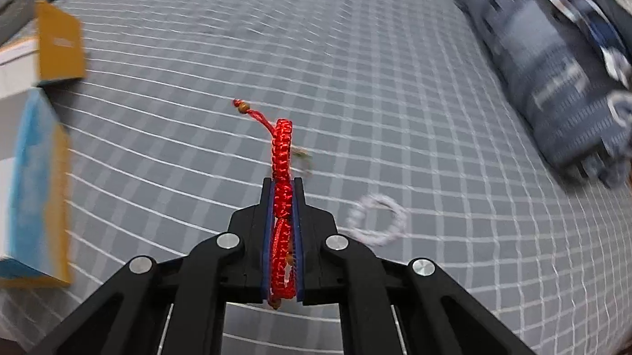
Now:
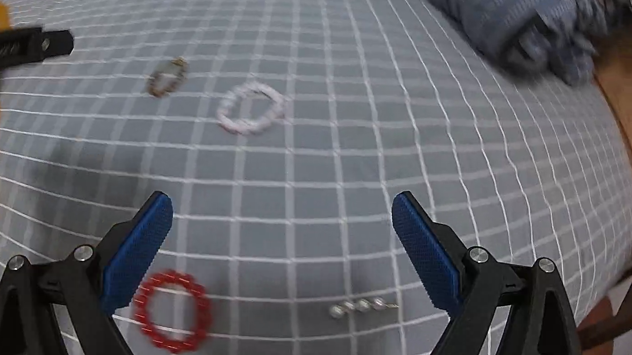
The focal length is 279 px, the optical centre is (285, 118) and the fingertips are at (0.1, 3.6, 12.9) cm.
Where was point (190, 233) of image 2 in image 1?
[323, 330]
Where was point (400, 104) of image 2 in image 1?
[487, 219]
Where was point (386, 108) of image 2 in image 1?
[477, 224]
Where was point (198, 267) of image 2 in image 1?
out of view
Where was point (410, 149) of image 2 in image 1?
[490, 262]
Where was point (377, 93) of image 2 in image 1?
[473, 211]
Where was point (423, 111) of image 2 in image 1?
[503, 226]
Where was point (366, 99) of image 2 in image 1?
[463, 215]
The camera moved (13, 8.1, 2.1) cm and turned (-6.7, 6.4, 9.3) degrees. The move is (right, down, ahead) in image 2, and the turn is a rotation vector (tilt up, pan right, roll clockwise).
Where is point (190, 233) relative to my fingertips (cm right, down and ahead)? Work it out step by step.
Same point in image 1: (323, 330)
Lens distortion: too large to triangulate
Depth by eye ≈ 22.9 cm
Right of the camera ≈ -8.7 cm
Down from the camera ≈ 10.5 cm
Offset = (right, down, depth) - fingertips = (-8.7, 10.5, 22.9) - (0.1, 3.6, 12.9) = (-8.8, 6.9, 10.0) cm
Between the fingers? no
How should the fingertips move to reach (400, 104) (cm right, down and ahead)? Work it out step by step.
Same point in image 1: (487, 219)
Lens distortion: too large to triangulate
Depth by eye ≈ 33.0 cm
Right of the camera ≈ 14.4 cm
Down from the camera ≈ -1.8 cm
Offset = (right, down, depth) - fingertips = (14.4, -1.8, 33.0) - (0.1, 3.6, 12.9) = (14.3, -5.4, 20.1) cm
Between the fingers? no
